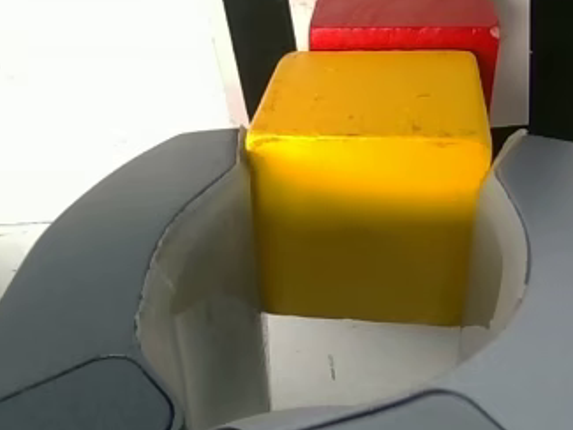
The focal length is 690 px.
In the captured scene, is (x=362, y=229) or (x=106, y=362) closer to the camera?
(x=106, y=362)

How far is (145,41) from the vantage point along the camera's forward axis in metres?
0.197

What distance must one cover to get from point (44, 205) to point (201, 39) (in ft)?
0.285

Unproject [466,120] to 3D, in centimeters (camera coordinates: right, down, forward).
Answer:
(2.9, -1.5, 11.3)

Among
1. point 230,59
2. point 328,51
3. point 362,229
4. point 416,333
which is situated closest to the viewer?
point 362,229

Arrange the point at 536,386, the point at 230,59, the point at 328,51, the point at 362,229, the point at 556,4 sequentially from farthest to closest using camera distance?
the point at 230,59 → the point at 556,4 → the point at 328,51 → the point at 362,229 → the point at 536,386

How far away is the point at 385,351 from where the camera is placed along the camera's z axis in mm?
250

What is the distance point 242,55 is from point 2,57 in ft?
0.249

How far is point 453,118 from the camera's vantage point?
4.48 inches

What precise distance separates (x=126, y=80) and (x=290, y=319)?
10.3 centimetres

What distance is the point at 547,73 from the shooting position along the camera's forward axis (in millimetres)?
186

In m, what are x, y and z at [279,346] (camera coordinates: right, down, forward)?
(-0.003, 0.049, 0.257)

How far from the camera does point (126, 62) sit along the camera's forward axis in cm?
20.1

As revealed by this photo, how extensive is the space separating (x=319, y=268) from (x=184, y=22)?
10.0cm

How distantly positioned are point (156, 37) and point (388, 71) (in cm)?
8.9

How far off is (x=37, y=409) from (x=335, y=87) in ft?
0.261

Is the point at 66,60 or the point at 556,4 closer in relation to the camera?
the point at 556,4

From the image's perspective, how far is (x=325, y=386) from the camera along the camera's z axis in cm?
26.5

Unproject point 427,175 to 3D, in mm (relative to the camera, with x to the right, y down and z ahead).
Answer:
(22, -6, 111)

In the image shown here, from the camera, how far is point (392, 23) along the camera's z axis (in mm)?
148

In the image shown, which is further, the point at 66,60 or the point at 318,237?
the point at 66,60

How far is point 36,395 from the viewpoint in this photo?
0.071m

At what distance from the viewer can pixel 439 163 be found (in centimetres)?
11.0
